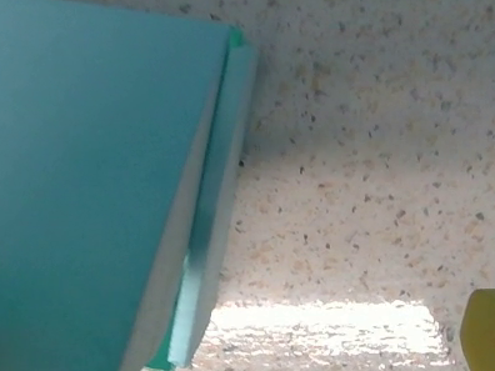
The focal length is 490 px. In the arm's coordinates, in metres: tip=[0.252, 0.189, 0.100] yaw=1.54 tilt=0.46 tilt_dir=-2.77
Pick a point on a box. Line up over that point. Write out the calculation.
Box: pixel (21, 179)
Where the gripper would land: (263, 217)
Error right in the picture ≈ -0.049 m
Error up in the picture ≈ 0.024 m
Picture right, in the arm's axes = (cos(yaw), sin(yaw)) = (cos(1.54), sin(1.54)) = (0.031, 1.000)
Picture up, in the arm's axes = (-sin(yaw), cos(yaw)) = (-1.000, 0.031)
Move = error right × picture right + error up × picture up = -0.049 × (0.031, 1.000) + 0.024 × (-1.000, 0.031) = (-0.026, -0.048) m
Target = tip + move = (0.252, 0.189) + (-0.026, -0.048) = (0.226, 0.141) m
Length of the move = √((-0.026)² + (-0.048)²) = 0.055 m
Lined up already (within 0.02 m)? 0.055 ≥ 0.02, so no
